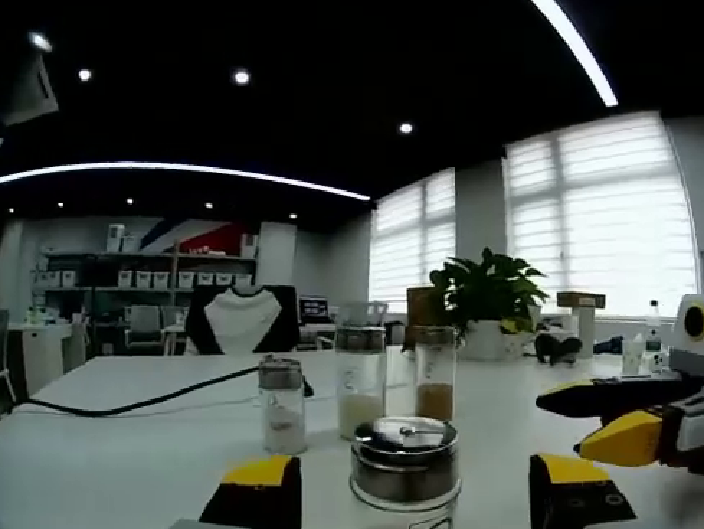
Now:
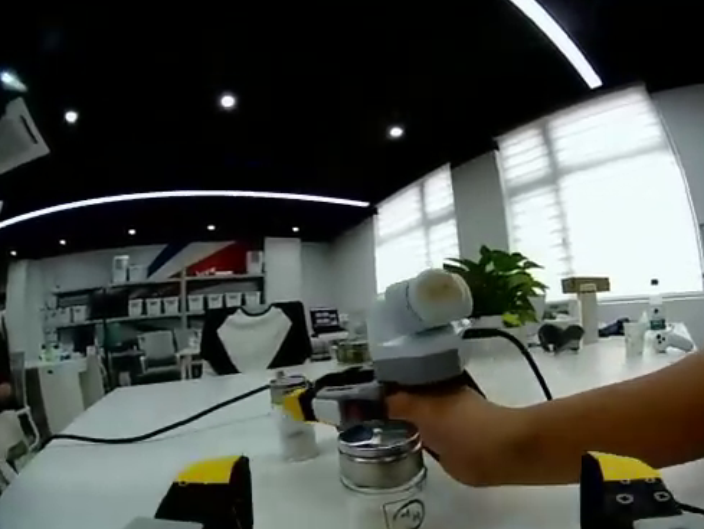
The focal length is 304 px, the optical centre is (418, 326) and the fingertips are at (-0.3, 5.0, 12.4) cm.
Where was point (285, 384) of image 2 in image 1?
[277, 366]
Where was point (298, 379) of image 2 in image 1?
[291, 364]
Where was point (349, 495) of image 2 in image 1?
[360, 507]
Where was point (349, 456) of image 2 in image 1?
[366, 461]
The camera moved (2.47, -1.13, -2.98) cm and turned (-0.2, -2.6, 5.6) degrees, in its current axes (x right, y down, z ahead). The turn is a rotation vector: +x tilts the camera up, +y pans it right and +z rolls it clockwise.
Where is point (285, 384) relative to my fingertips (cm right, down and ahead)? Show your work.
Match in image 1: (277, 366)
Lens distortion: small
Corrected for the turn = (277, 366) rotated by (0.2, 2.6, -5.6) degrees = (298, 377)
Parallax in x = 298 - 285 = 13 px
Pixels from centre = 298 - 418 = -120 px
Depth = (focal length * move right - pixels from centre * move ahead) / parallax = (304 * 2.47 - (-120) * (-2.98)) / 13 = (750.88 - 357.6) / 13 = 393.28 / 13 = 30.3 cm
Right of the camera ≈ -14.4 cm
Down from the camera ≈ 6.2 cm
Offset = (right, down, depth) - fingertips = (-14.4, 6.2, 30.3) - (-0.3, 5.0, 12.4) = (-14.1, 1.2, 17.9) cm
Between the fingers? no
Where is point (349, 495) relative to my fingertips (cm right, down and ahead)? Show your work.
Match in image 1: (360, 507)
Lens distortion: too large to triangulate
Depth by eye ≈ 13.5 cm
Right of the camera ≈ -3.5 cm
Down from the camera ≈ 8.6 cm
Offset = (right, down, depth) - fingertips = (-3.5, 8.6, 13.5) - (-0.3, 5.0, 12.4) = (-3.2, 3.6, 1.1) cm
Between the fingers? no
